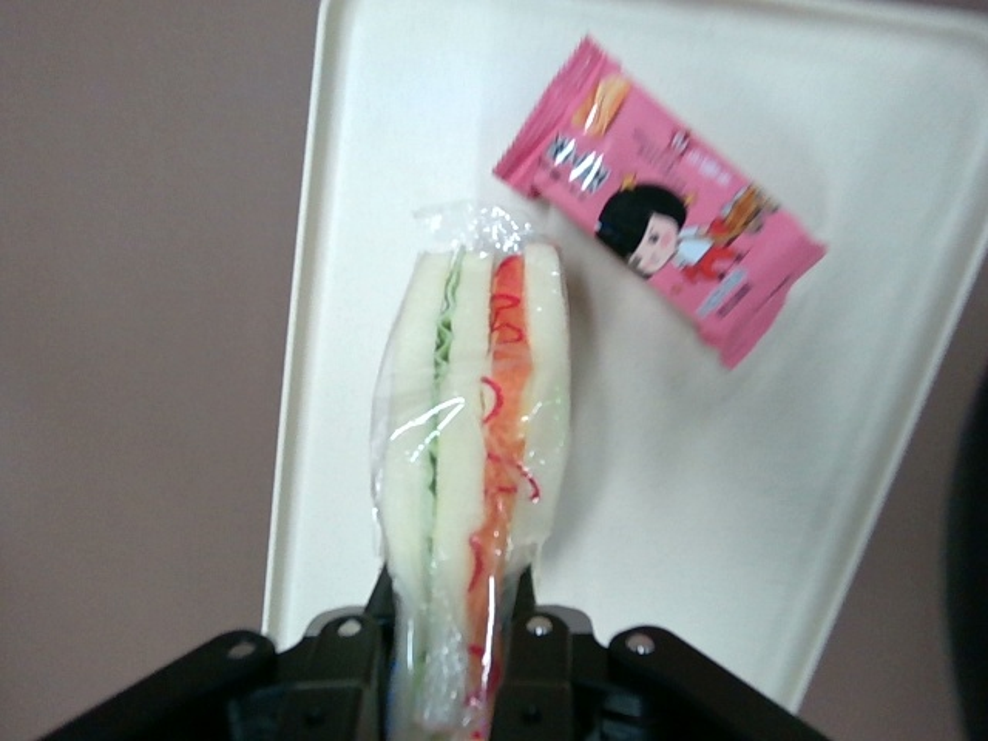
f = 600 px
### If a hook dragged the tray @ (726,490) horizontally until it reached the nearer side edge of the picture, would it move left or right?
right

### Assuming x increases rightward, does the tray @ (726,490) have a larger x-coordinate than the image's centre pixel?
yes

